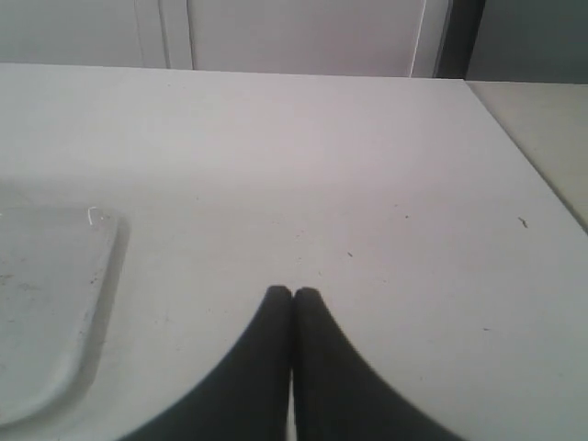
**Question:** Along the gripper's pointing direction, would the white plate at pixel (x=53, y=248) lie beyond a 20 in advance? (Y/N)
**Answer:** N

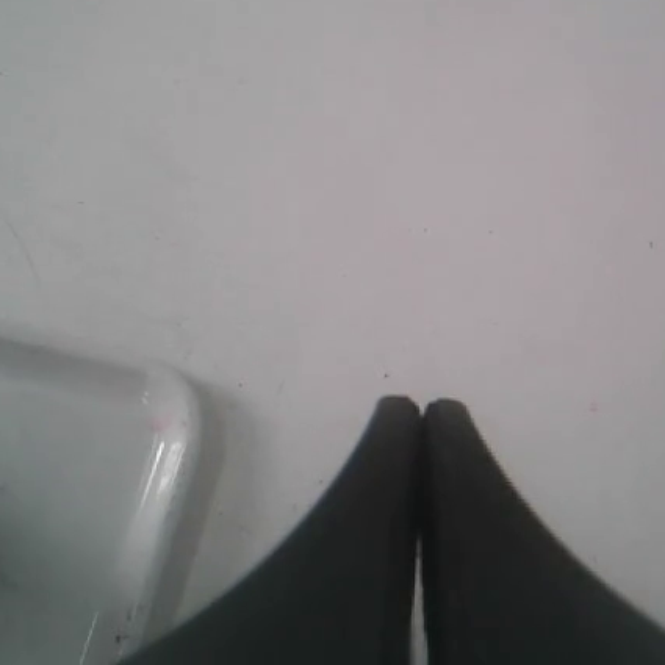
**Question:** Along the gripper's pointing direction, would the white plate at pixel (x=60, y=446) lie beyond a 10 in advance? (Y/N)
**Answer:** N

